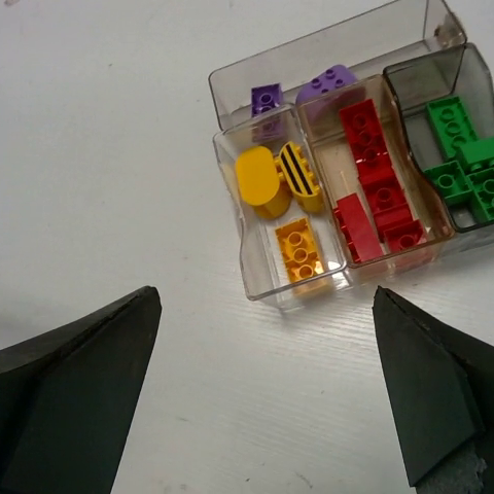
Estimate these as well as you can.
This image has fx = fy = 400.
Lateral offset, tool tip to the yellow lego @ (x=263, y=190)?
My estimate is 0.013 m left.
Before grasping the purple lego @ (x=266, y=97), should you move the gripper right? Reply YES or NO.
NO
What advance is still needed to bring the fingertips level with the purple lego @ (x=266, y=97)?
0.307 m or so.
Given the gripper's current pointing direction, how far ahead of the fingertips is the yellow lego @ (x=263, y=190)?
Still 0.192 m.
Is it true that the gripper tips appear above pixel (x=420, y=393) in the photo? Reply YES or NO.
YES.
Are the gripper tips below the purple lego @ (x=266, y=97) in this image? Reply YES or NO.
YES.
